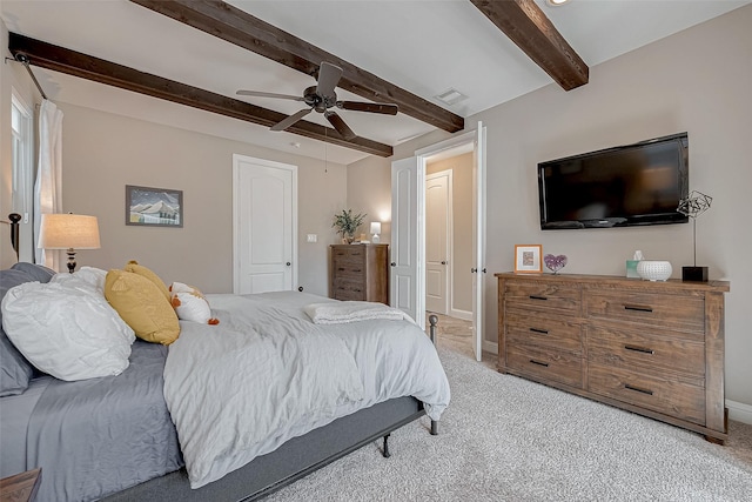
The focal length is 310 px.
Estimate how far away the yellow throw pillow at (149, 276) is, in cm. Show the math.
Edge pixels: (125, 264), (171, 296)
True size ~ 34.9 cm
Apparent size = sqrt((171 - 125)**2 + (296 - 264)**2) = 56 px
Distance from the camera = focal length * true size / apparent size = 310 * 34.9 / 56 = 193.2 cm
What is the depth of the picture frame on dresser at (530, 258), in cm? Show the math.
Edge pixels: (514, 258), (543, 258)
True size ~ 27.6 cm
Apparent size = 543 - 514 = 29 px
Distance from the camera = focal length * true size / apparent size = 310 * 27.6 / 29 = 295.0 cm
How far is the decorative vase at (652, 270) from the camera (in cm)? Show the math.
Edge pixels: (637, 270), (672, 271)
True size ~ 24.1 cm
Apparent size = sqrt((672 - 637)**2 + (271 - 270)**2) = 35 px
Distance from the camera = focal length * true size / apparent size = 310 * 24.1 / 35 = 213.5 cm
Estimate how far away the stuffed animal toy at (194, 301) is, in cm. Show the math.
Edge pixels: (168, 287), (218, 324)
True size ~ 36.6 cm
Apparent size = sqrt((218 - 168)**2 + (324 - 287)**2) = 62 px
Distance from the camera = focal length * true size / apparent size = 310 * 36.6 / 62 = 183.0 cm
